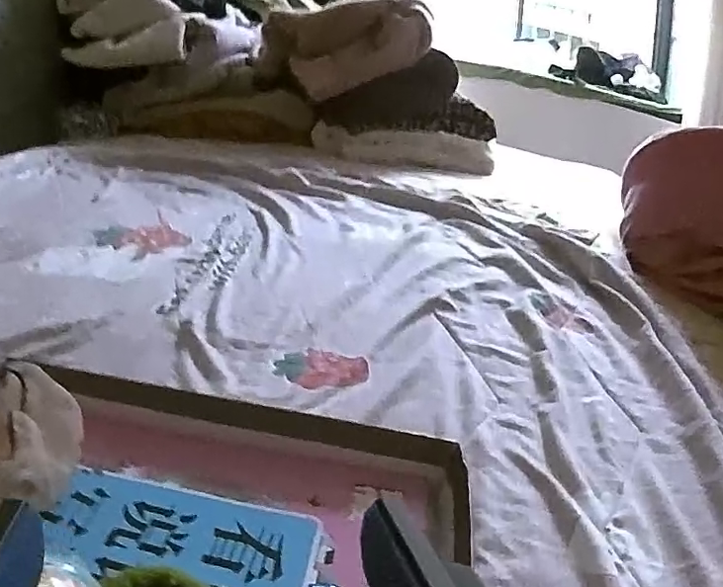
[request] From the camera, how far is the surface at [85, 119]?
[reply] The surface at [85, 119] sits about 49.1 in away.
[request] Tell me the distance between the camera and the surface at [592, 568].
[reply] Maybe 11.5 in.
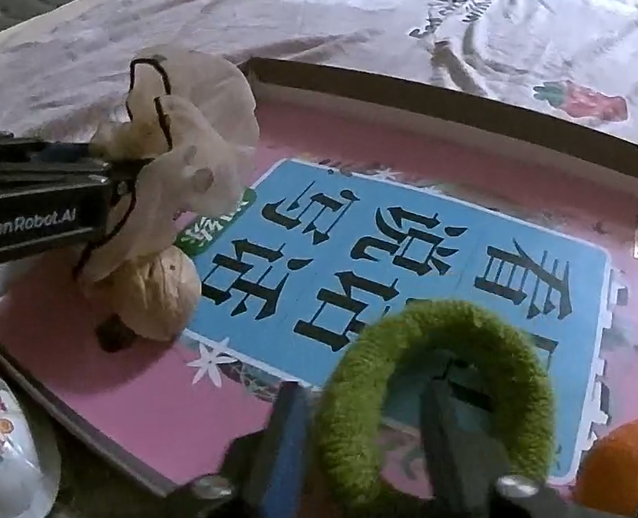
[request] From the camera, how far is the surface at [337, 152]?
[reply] The surface at [337, 152] sits about 9.7 in away.
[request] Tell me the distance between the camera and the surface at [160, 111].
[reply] Maybe 6.1 in.
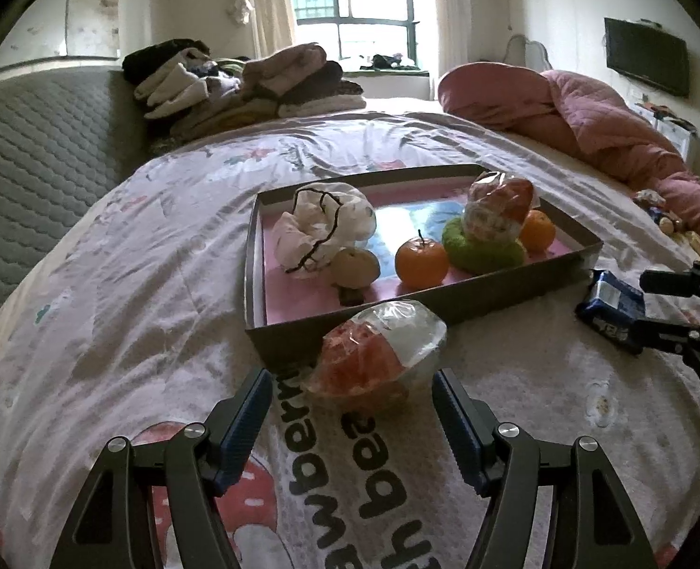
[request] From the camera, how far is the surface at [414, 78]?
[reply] The surface at [414, 78] sits about 94.0 in away.
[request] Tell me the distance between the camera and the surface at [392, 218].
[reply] Maybe 11.7 in.
